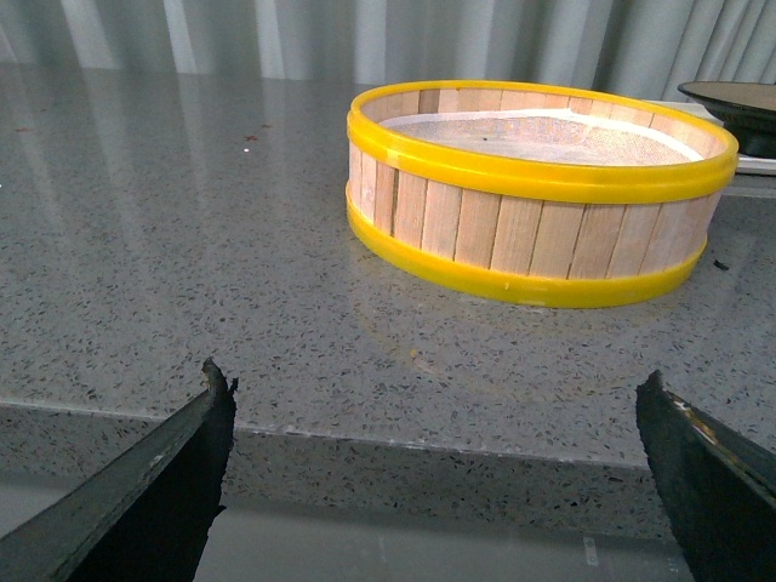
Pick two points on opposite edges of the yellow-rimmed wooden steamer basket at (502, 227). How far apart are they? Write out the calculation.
Physical size: about 18.5 cm
Edges: (350, 174), (711, 213)
Apparent size = sqrt((711 - 350)^2 + (213 - 174)^2) = 363 px
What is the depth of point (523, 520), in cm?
17.0
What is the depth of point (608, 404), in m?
0.179
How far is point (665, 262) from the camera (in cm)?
23.2
